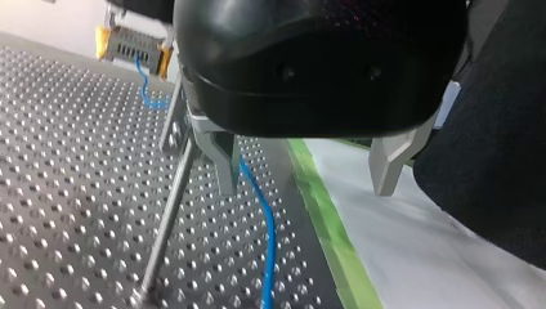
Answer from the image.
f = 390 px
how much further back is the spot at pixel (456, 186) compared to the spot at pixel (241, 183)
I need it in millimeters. ~251 mm
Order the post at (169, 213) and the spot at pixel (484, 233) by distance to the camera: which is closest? the post at (169, 213)
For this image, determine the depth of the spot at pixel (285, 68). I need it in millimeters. ~77 mm
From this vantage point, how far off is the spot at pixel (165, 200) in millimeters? ~356 mm
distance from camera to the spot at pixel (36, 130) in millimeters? ~372 mm
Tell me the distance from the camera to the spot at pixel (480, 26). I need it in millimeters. ~993 mm
